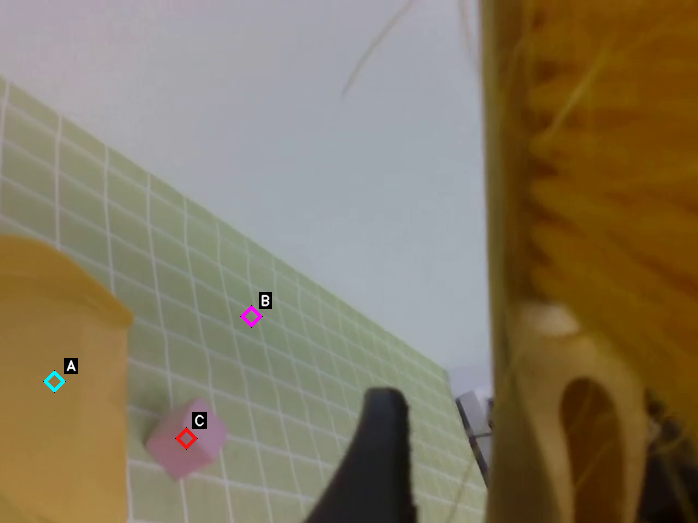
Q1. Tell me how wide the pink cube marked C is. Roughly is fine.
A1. 5cm

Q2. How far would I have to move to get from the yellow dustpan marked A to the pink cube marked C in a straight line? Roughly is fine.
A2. 9cm

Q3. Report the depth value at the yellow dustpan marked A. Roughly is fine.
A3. 40cm

